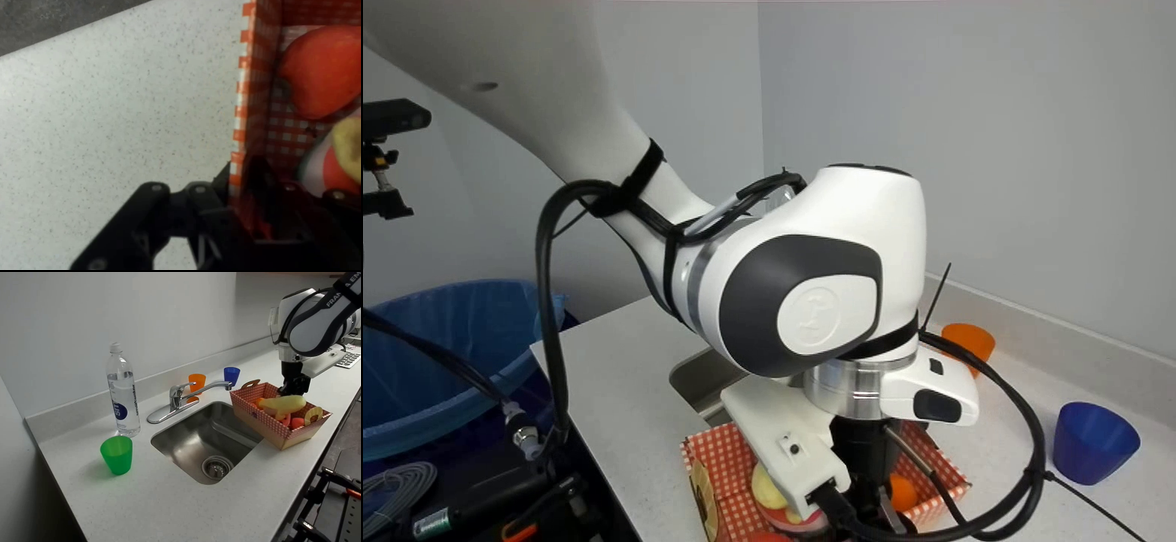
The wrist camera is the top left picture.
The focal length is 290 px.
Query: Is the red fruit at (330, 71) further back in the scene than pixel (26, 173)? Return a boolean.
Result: false
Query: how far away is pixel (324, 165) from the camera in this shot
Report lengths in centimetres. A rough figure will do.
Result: 16 cm
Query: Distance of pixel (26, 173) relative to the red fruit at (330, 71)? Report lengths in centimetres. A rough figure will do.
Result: 28 cm
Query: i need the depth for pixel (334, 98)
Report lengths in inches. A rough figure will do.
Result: 7 in
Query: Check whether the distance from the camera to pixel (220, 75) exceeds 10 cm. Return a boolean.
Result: true
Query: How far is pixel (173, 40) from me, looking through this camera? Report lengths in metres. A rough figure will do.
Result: 0.23 m
